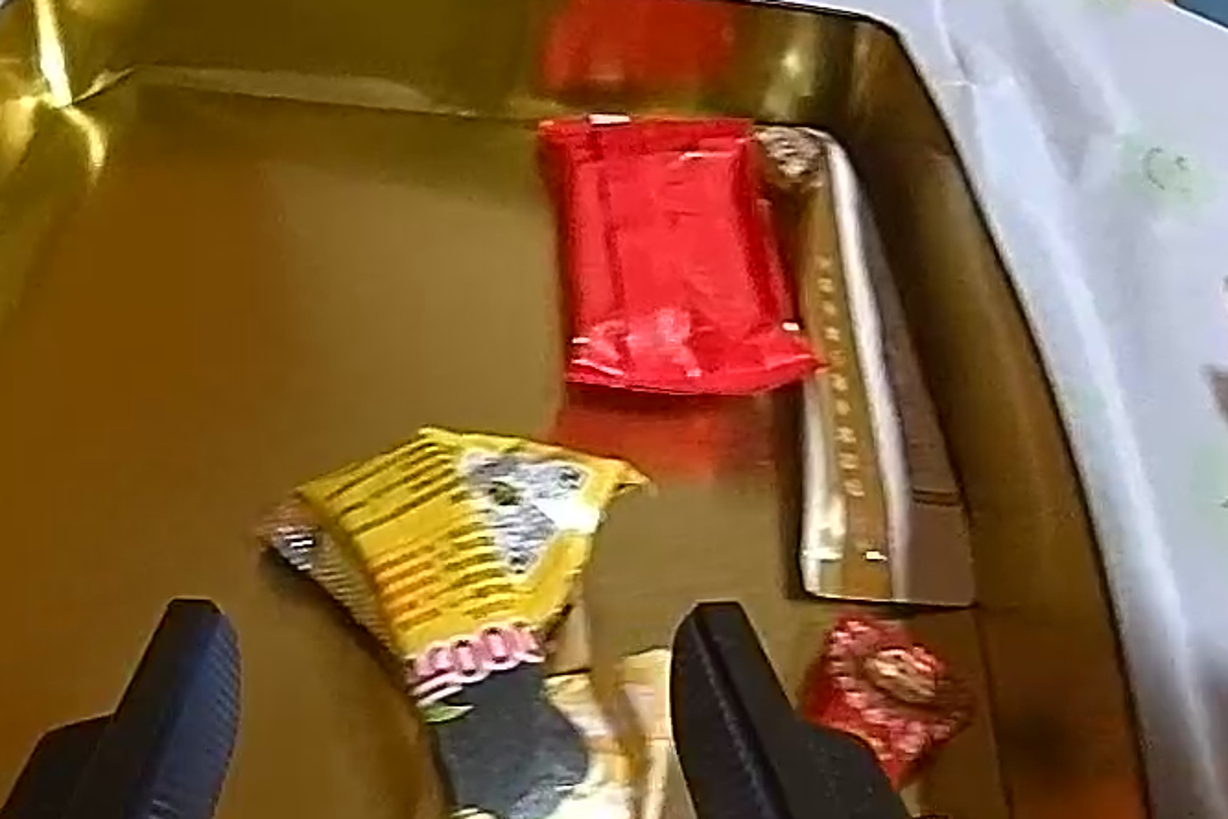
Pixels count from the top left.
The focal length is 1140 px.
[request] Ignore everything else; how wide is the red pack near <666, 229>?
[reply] 5.7 cm
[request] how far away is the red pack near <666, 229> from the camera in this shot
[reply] 29.4 cm
